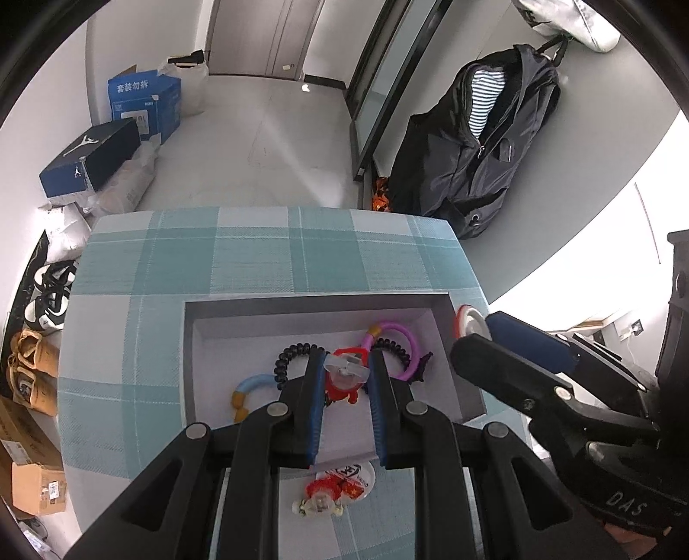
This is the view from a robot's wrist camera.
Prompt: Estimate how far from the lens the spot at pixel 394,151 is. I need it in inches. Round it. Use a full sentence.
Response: In camera coordinates, the spot at pixel 394,151 has a depth of 33 inches.

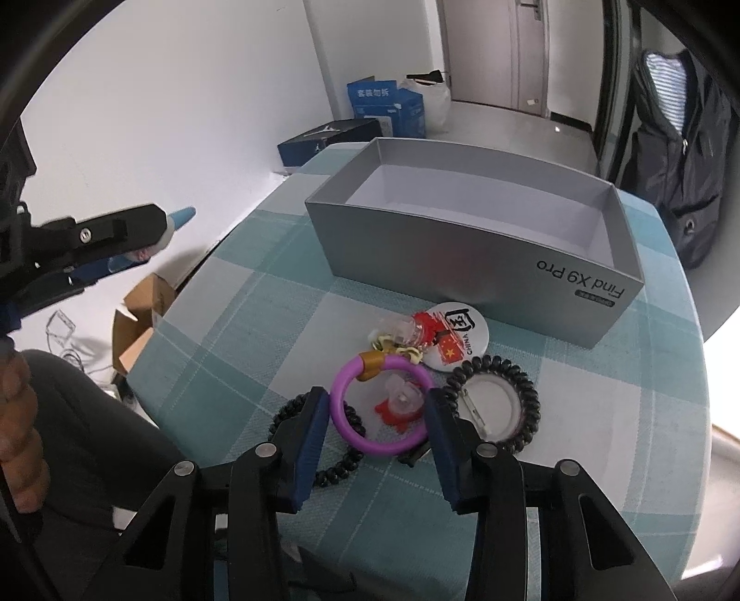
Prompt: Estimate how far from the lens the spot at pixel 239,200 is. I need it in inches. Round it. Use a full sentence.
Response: In camera coordinates, the spot at pixel 239,200 has a depth of 35 inches.

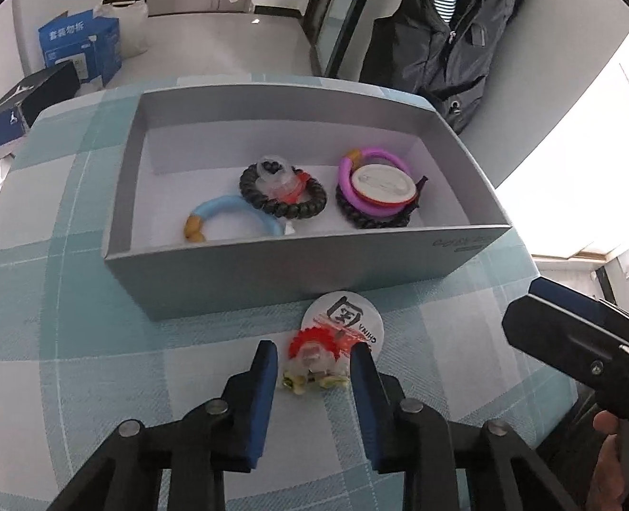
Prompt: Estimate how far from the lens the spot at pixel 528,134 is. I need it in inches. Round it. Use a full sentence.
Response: In camera coordinates, the spot at pixel 528,134 has a depth of 13 inches.

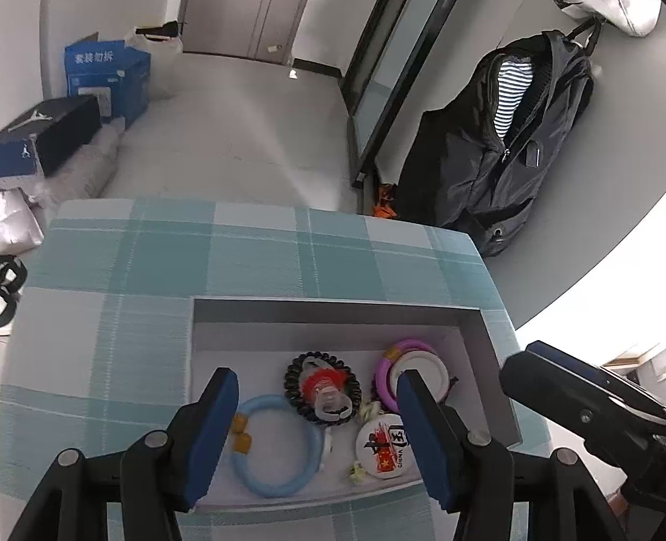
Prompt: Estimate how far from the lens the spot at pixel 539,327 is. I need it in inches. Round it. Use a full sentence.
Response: In camera coordinates, the spot at pixel 539,327 has a depth of 18 inches.

